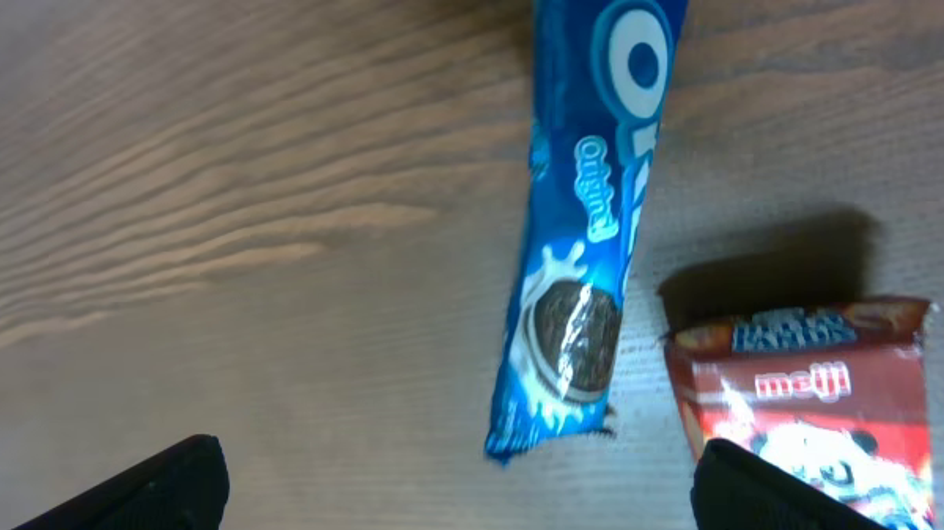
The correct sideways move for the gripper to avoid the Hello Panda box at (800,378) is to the left.
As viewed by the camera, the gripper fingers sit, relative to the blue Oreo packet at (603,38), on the left.
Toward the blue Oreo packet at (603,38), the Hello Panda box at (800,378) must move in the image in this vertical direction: up.
